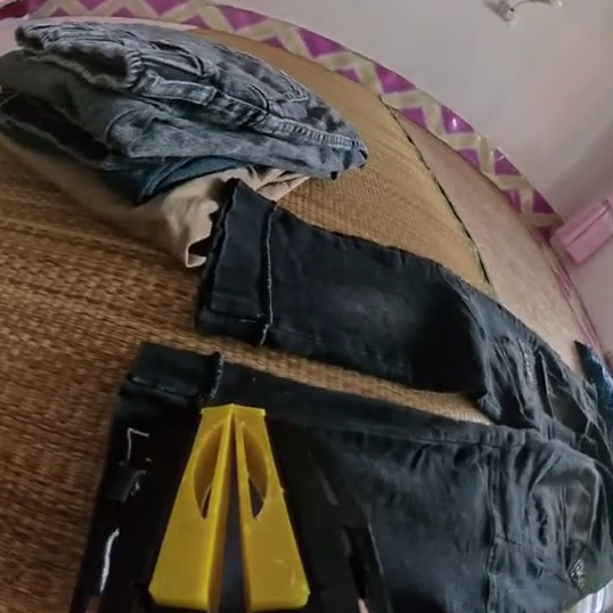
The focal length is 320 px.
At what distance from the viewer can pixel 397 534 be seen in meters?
0.20

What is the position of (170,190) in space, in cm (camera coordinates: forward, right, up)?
(25.4, -10.8, 10.3)

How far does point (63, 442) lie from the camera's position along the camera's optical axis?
0.14 m

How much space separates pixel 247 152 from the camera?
29.4 centimetres

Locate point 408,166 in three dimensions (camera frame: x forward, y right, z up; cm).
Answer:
(86.2, 28.5, 39.0)

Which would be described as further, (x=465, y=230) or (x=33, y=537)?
(x=465, y=230)

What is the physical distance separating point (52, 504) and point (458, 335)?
43.2cm

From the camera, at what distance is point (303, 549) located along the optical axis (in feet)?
0.20

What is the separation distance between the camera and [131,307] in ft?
0.72

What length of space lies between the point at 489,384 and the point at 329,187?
35.5cm

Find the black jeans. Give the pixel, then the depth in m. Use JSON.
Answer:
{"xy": [416, 487], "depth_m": 0.235}

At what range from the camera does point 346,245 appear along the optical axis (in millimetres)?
385

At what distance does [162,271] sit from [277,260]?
4.11 inches

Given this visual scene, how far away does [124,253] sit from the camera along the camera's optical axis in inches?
9.84

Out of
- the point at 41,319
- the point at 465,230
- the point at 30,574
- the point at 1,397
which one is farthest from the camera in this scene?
the point at 465,230

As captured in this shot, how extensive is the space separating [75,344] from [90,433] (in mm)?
67

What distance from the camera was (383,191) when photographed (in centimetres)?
60.8

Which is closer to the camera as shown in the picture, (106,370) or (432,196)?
(106,370)
